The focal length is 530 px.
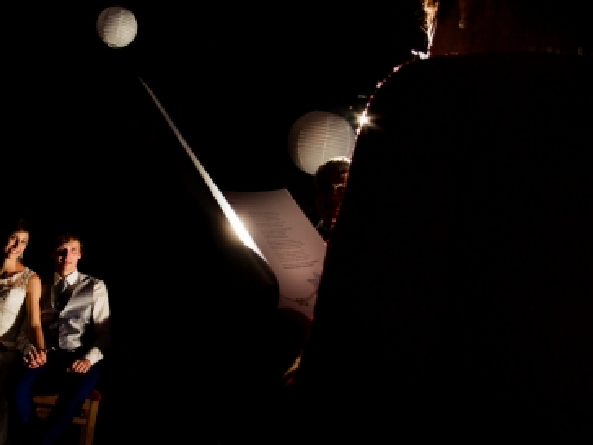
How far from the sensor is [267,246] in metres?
0.93

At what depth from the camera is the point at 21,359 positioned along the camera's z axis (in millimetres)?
3175

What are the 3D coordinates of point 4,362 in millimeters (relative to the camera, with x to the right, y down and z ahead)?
(-1807, 869, 3227)

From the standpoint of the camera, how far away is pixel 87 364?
316 centimetres

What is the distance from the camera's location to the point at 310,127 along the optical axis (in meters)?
3.49

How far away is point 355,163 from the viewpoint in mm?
485

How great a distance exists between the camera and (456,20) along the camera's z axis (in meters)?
0.63

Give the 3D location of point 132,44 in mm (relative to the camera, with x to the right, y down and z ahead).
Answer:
(-1460, -1564, 4948)

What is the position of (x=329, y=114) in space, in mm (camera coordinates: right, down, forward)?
(210, -666, 3452)

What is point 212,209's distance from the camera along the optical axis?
1.86 ft

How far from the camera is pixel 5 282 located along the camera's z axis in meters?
3.36

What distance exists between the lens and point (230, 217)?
594 millimetres
